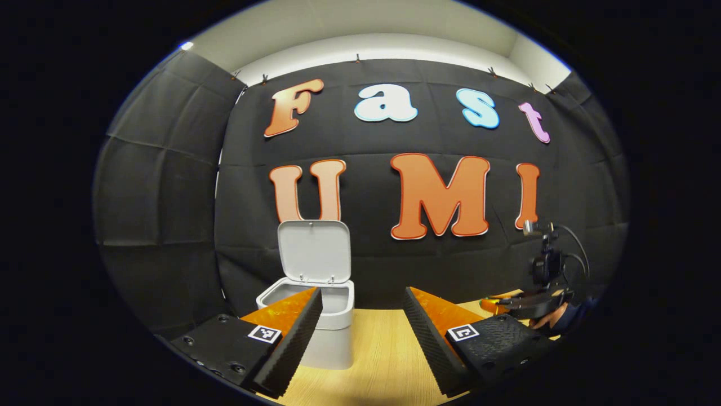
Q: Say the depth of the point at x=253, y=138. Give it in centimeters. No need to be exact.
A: 76 centimeters
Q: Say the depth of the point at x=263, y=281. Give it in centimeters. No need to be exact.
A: 70 centimeters
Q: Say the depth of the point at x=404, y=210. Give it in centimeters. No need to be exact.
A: 62 centimeters
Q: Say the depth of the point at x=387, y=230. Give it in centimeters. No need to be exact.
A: 63 centimeters
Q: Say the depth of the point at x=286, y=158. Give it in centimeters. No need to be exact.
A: 72 centimeters
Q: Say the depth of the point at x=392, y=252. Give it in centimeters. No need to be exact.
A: 63 centimeters
